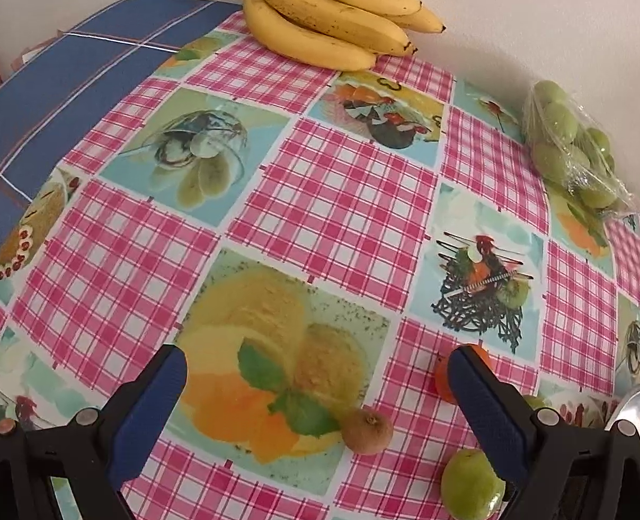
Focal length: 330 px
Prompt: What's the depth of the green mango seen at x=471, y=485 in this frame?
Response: Roughly 0.129 metres.

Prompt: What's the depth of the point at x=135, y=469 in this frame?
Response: Roughly 0.062 metres.

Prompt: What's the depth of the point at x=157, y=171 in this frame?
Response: Roughly 0.211 metres.

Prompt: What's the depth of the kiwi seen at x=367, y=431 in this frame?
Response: Roughly 0.144 metres.

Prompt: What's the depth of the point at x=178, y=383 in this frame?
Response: Roughly 0.100 metres.

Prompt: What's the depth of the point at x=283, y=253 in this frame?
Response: Roughly 0.201 metres.

